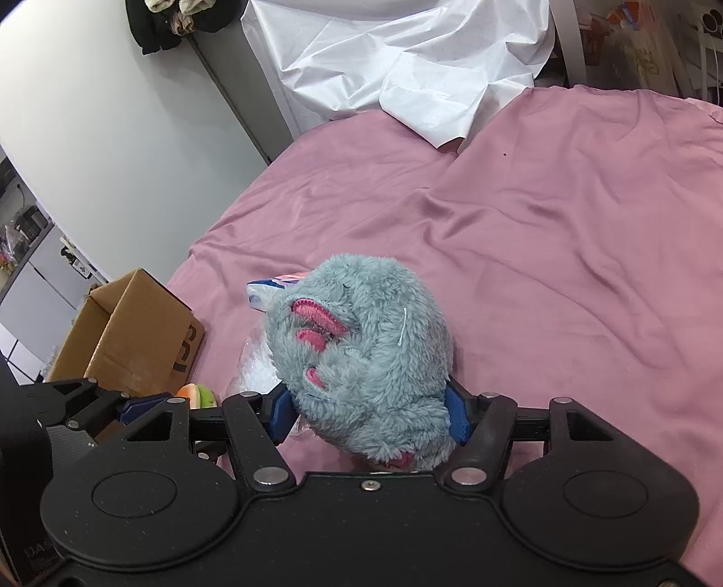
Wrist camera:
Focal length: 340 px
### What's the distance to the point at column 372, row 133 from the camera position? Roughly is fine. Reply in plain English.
Measured from the camera, the point at column 372, row 133 is 42 cm away.

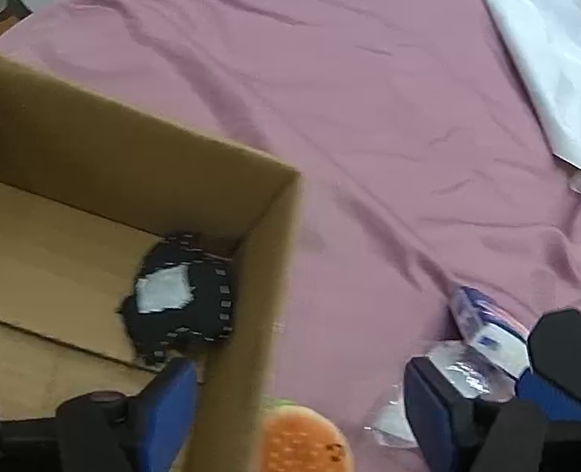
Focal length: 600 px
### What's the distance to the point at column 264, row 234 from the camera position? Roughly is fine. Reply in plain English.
Measured from the camera, the point at column 264, row 234 is 25 cm away.

